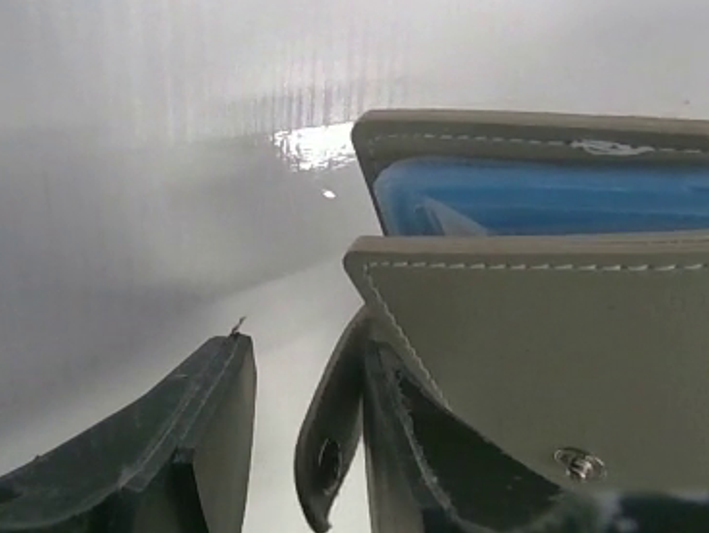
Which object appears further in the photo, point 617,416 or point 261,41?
point 261,41

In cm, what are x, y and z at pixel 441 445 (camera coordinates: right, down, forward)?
(1.0, 2.1, 9.1)

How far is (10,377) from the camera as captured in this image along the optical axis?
5.92 inches

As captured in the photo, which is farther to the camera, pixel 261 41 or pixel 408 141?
pixel 261 41

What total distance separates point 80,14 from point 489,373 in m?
0.10

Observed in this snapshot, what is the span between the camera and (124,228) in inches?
6.12

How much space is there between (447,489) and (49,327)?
0.10 metres

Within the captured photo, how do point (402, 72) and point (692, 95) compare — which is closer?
point (402, 72)

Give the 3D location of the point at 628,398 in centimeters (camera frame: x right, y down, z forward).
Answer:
(4.3, 2.1, 12.0)

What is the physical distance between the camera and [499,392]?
123 mm

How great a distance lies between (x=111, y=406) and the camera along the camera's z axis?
16.8 centimetres

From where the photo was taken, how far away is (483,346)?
0.12m

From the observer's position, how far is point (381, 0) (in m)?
0.18

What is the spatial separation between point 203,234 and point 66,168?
35 millimetres

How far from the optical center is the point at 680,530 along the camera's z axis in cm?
3.3

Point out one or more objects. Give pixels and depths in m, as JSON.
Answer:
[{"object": "card holder", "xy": [628, 356], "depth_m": 0.116}]

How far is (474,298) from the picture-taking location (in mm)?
115

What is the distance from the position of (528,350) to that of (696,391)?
1.03 inches
